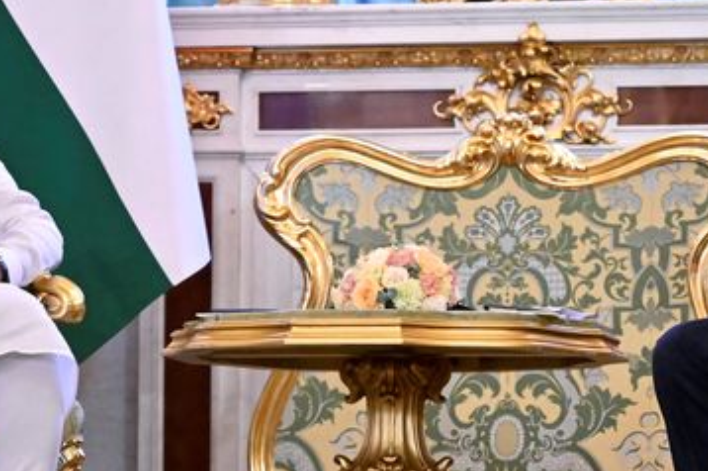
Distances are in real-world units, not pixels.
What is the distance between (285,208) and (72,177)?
0.52 m

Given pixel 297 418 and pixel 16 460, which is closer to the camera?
pixel 16 460

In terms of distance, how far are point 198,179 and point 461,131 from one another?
1.88 ft

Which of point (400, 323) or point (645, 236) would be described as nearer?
point (400, 323)

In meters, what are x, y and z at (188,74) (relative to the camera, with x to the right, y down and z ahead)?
(-0.35, -0.34, 9.66)

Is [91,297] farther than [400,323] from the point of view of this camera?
Yes

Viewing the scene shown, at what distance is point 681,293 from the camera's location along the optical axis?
862 centimetres

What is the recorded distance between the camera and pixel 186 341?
7.17m

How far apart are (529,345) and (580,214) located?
5.70ft

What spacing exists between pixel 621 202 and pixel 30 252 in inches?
54.4

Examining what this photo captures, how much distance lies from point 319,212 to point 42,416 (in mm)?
1606

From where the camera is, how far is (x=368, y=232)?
28.3 ft

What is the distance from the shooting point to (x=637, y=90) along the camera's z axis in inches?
374

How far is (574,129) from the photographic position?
880cm

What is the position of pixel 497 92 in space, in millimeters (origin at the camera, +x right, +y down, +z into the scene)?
(278, -278, 8846)

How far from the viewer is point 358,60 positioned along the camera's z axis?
9.62 m

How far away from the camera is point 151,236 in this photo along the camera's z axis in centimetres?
884

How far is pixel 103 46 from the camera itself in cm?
890

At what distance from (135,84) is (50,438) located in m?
1.88

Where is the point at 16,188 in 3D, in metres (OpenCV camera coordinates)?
(-0.60, -0.08, 8.19)

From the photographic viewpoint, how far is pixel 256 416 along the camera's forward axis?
8637mm
